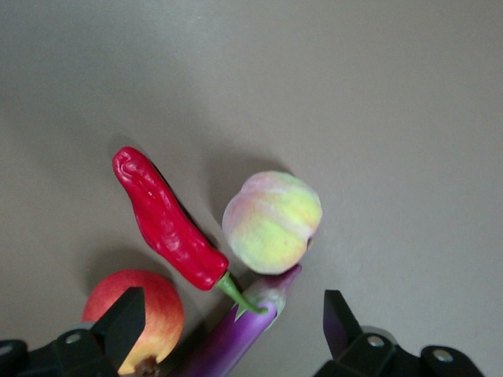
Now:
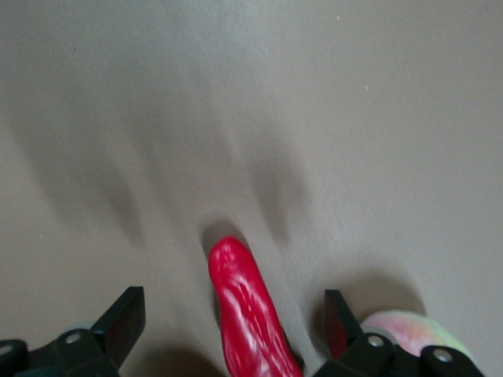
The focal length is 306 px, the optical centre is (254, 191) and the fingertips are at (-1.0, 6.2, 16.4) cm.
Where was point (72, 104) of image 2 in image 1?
out of view
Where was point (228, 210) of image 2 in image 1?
[124, 128]
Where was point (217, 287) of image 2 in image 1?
[123, 183]
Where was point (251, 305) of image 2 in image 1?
[152, 191]
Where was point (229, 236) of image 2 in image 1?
[126, 146]
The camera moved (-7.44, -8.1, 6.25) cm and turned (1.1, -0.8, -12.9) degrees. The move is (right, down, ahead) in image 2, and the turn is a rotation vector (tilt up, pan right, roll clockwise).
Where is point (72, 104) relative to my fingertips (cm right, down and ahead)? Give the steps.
In image 1: out of view, so can't triangulate
Estimated depth ≈ 17.9 cm
Right of the camera = (x - centre x) × depth / focal length = (72 - 254) × 17.9 / 306 = -10.6 cm
Down from the camera = (y - centre y) × depth / focal length = (104 - 191) × 17.9 / 306 = -5.1 cm
From the fingertips = (right, down, depth) - fingertips = (-10.6, -5.1, 17.9) - (-1.0, 6.2, 16.4) = (-9.6, -11.3, 1.5) cm
Between the fingers? no
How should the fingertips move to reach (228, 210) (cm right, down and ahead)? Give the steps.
In image 1: (124, 128)
Lens distortion: small
Without the rotation = (124, 128) rotated by (-1.1, 0.8, 12.9) degrees = (146, 108)
Disparity in y = 108 - 210 = -102 px
Pixels from centre = 108 - 191 = -83 px
Depth = (focal length × move down - pixels from centre × move ahead) / disparity = (306 × (-8.1) - (-83) × 6.25) / (-102) = (-2478.6 - (-518.75)) / (-102) = -1959.85 / (-102) = 19.2 cm
Right of the camera = (x - centre x) × depth / focal length = (228 - 254) × 19.2 / 306 = -1.6 cm
Down from the camera = (y - centre y) × depth / focal length = (210 - 191) × 19.2 / 306 = 1.2 cm
From the fingertips = (right, down, depth) - fingertips = (-1.6, 1.2, 19.2) - (-1.0, 6.2, 16.4) = (-0.6, -5.0, 2.8) cm
Between the fingers? no
